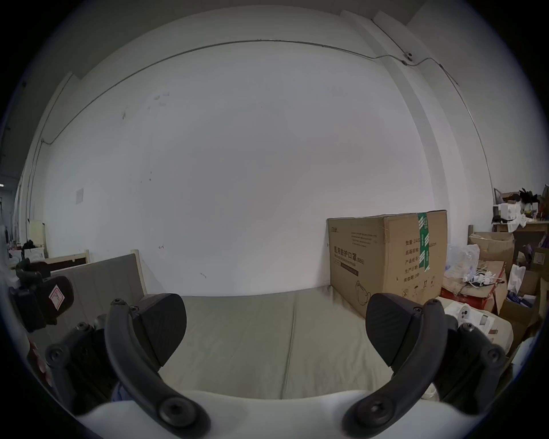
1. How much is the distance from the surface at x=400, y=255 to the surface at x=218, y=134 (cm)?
136.0 cm.
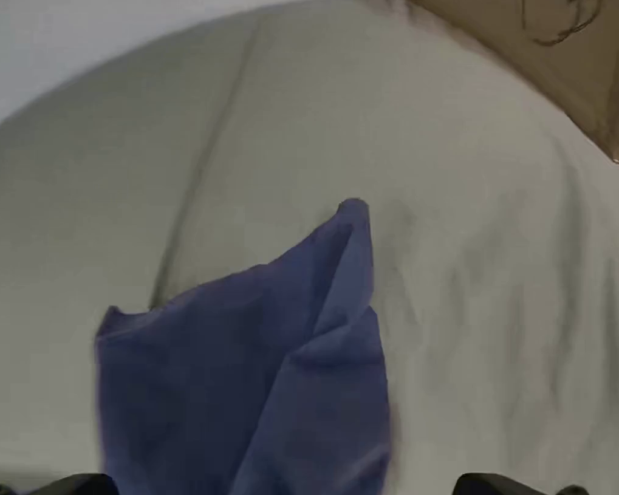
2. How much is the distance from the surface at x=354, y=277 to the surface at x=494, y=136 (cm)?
17.8 cm.
